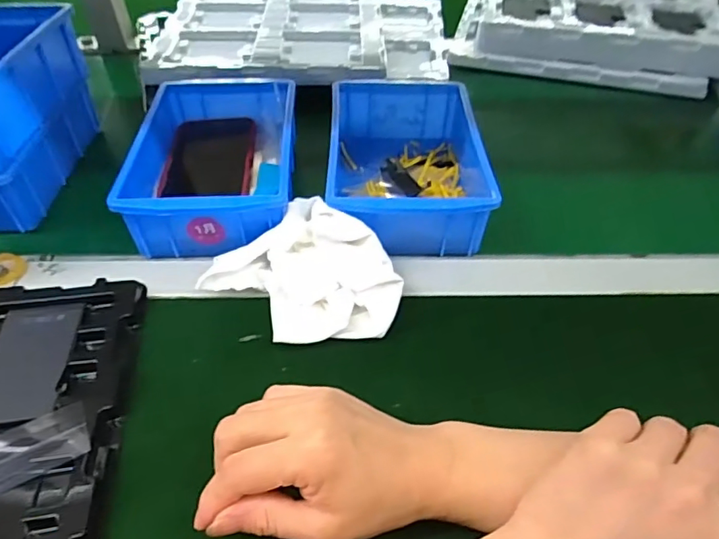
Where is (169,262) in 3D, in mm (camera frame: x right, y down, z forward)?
(-158, -6, 426)

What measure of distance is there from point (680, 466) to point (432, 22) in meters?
0.738

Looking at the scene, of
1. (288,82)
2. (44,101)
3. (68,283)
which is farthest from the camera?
(288,82)

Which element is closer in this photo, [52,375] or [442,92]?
[52,375]

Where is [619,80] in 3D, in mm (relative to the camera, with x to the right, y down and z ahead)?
(342, -248, 679)

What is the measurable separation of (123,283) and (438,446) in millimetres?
272

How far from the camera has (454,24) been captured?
78.8 cm

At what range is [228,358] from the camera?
14.25 inches

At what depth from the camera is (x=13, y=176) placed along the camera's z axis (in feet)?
1.369

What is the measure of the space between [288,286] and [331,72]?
31.1cm

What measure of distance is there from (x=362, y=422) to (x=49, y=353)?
0.756 feet

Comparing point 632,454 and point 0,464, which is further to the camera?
point 0,464

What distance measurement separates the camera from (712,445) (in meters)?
0.242

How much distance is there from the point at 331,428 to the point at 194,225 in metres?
0.227

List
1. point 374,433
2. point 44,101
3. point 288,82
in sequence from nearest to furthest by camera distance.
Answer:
point 374,433, point 44,101, point 288,82

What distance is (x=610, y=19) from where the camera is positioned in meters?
0.732

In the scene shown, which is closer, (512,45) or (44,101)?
(44,101)

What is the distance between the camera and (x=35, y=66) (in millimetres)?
436

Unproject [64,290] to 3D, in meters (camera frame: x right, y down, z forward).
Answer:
(-0.229, 0.017, 0.397)

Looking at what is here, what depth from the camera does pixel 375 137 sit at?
56.3 centimetres

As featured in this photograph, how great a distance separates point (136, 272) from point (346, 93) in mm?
274

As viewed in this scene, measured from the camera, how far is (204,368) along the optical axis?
1.172ft

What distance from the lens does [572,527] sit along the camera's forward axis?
0.219m
